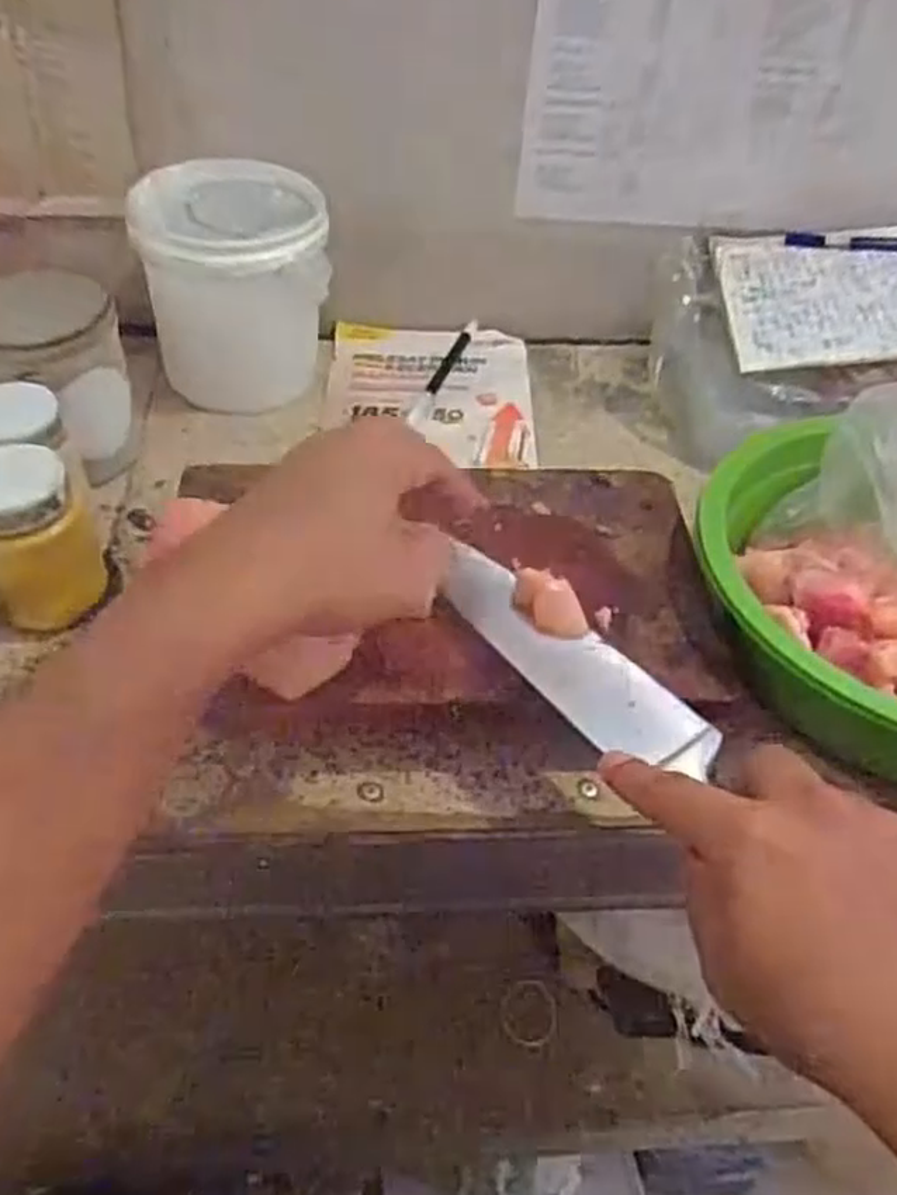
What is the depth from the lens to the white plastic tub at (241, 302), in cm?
63.6
